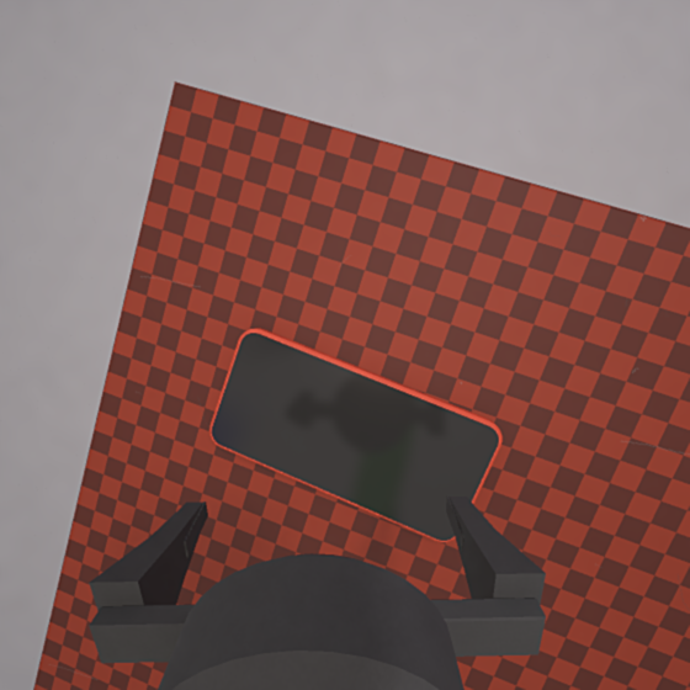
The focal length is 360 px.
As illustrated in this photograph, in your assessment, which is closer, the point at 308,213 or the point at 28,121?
the point at 308,213

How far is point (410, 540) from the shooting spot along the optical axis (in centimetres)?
21.3

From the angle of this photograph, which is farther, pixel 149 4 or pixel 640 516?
pixel 149 4

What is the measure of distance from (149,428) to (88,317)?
39.12 inches

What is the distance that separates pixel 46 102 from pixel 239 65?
21.32 inches

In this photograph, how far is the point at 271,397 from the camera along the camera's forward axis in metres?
0.206

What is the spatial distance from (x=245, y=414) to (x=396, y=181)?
0.502 ft

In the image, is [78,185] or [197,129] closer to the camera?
[197,129]

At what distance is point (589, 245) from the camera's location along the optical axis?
184 millimetres

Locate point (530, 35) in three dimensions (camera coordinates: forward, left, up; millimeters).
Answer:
(800, -407, 681)

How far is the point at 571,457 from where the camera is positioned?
0.643 ft

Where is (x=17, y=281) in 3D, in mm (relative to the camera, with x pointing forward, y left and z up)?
(1032, 927, 180)

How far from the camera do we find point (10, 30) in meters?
0.957

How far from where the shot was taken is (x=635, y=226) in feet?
0.592

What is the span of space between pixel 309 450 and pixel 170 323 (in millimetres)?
112

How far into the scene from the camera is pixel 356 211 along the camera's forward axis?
0.197 m

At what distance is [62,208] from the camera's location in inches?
39.00
